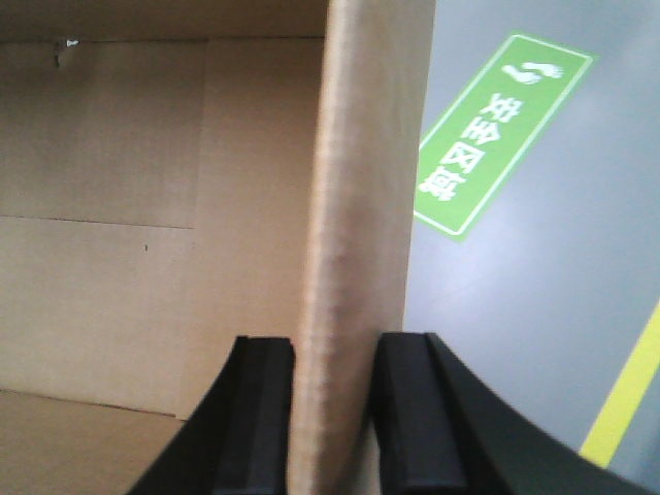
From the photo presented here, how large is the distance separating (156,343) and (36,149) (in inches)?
6.88

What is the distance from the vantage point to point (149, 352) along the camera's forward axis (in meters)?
0.348

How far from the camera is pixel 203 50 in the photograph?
354 mm

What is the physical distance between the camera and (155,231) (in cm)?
35.7

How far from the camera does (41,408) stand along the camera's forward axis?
1.113ft

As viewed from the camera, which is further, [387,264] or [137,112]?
[137,112]

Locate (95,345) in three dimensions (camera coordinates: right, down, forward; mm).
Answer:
(-162, 81, 358)

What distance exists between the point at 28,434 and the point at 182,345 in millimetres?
97

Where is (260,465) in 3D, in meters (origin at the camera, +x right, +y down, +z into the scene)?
(-0.011, 0.035, 0.077)

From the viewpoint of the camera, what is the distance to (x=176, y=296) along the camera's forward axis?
1.136ft

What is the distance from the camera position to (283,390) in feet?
0.313

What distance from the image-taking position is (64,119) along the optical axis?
383 millimetres

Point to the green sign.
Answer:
(500, 135)

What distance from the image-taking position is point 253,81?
0.338m

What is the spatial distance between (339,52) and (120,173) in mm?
315

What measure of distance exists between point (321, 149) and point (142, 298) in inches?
11.57

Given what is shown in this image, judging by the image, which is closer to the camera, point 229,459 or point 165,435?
point 229,459

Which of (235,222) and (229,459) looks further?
(235,222)
